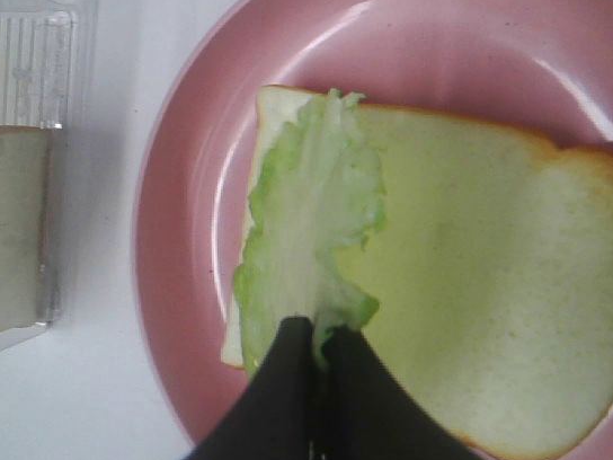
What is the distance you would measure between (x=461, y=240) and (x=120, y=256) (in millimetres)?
177

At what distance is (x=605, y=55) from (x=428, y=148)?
0.057 m

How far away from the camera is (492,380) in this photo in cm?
16.4

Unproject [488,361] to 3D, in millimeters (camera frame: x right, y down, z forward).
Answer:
(52, 38, 164)

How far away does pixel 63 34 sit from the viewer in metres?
0.286

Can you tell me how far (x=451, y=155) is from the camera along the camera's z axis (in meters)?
0.166

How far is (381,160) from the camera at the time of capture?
17.7cm

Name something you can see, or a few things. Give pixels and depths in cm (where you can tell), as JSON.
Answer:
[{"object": "bread", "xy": [487, 286], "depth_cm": 16.4}, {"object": "lettuce", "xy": [312, 219]}]

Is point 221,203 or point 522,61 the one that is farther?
point 221,203

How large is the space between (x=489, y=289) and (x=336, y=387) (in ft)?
0.288

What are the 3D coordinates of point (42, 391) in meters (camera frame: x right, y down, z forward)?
(-0.145, 0.088, 0.315)

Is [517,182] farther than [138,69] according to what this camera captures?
No

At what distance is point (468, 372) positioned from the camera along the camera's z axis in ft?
0.547

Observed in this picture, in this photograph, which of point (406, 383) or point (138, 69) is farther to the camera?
point (138, 69)

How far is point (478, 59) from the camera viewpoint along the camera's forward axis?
18.7 centimetres

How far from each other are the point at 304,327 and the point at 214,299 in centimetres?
13.4

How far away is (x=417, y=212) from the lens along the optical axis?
0.569 feet

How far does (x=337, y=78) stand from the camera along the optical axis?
0.211 meters
